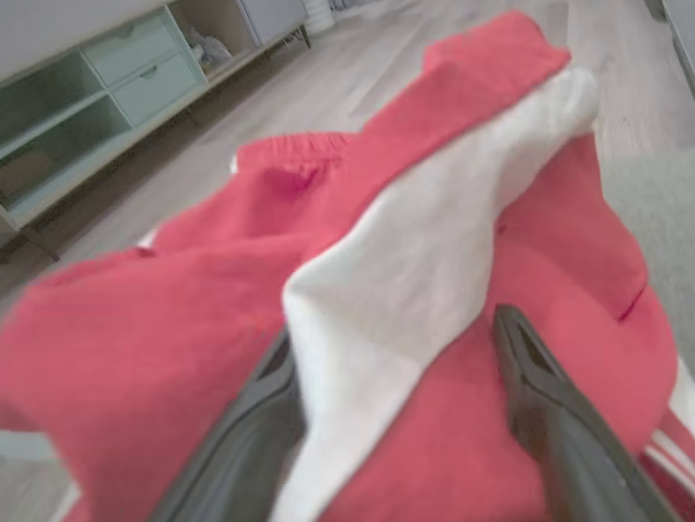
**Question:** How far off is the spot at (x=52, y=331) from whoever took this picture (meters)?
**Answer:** 0.092

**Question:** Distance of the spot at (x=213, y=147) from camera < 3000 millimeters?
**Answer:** yes

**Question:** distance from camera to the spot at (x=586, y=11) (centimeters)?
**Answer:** 156.5

